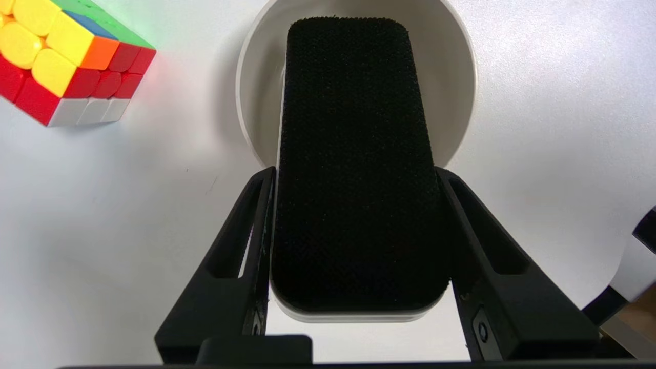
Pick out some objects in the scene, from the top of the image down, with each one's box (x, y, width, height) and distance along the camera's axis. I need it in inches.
colorful rubik's cube: [0, 0, 156, 127]; 6.5 in
white bowl: [236, 0, 241, 167]; 6.3 in

